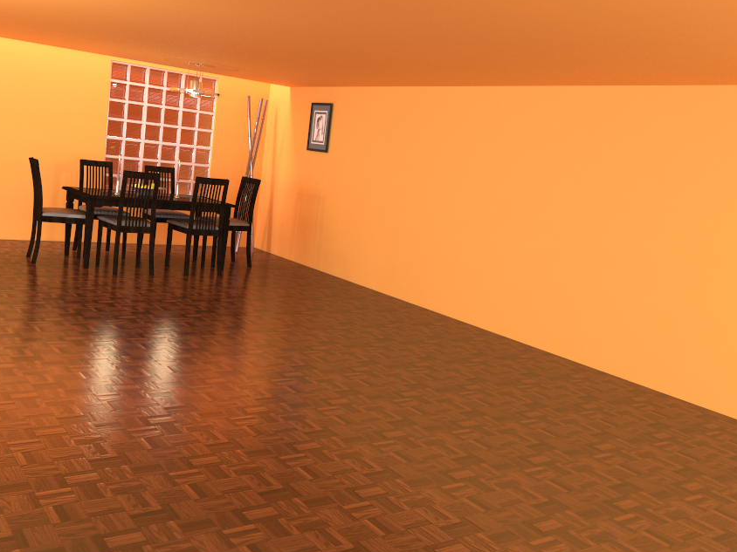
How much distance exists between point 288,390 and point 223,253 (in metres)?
3.24

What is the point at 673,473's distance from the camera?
3.15 m

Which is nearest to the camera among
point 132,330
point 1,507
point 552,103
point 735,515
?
point 1,507

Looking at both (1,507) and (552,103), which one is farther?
(552,103)

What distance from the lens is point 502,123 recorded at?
17.8 ft

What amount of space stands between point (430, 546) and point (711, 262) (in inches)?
104

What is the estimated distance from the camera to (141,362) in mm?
3773

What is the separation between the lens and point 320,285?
6.52 meters

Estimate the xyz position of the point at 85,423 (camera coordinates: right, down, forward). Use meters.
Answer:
(-1.07, 0.56, 2.93)

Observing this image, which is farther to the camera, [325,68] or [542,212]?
[325,68]

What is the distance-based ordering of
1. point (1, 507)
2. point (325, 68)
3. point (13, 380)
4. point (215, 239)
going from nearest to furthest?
1. point (1, 507)
2. point (13, 380)
3. point (325, 68)
4. point (215, 239)

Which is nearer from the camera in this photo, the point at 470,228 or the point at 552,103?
the point at 552,103

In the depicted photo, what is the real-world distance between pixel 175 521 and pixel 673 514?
67.7 inches

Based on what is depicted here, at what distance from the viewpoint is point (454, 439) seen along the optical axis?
3.23 metres

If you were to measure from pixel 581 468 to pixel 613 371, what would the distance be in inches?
67.2

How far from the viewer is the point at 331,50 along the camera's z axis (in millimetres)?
4587

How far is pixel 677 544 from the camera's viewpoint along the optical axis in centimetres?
252

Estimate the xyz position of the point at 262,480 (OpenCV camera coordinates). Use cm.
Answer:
(-36, 69, 262)

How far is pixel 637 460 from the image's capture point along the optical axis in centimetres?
325

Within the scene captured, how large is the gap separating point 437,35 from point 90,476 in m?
2.42

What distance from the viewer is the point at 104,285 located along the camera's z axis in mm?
5460

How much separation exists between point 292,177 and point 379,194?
149cm

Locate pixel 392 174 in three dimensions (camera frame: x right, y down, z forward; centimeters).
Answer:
(20, -84, 642)
